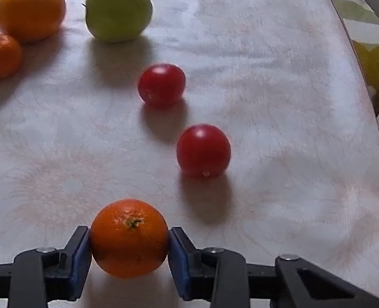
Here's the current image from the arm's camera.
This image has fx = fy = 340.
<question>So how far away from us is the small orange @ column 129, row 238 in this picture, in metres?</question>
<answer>It's 0.123 m away.</answer>
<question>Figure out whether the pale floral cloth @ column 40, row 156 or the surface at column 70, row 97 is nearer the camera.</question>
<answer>The pale floral cloth @ column 40, row 156 is nearer.</answer>
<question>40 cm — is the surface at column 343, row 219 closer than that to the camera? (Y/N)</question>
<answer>Y.</answer>
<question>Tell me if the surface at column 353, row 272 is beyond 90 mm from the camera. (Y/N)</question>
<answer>Y.</answer>
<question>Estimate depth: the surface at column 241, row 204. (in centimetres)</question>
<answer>The camera is 19.5 cm from the surface at column 241, row 204.</answer>
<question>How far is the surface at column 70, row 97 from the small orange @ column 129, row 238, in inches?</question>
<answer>It comes to 5.5 in.</answer>
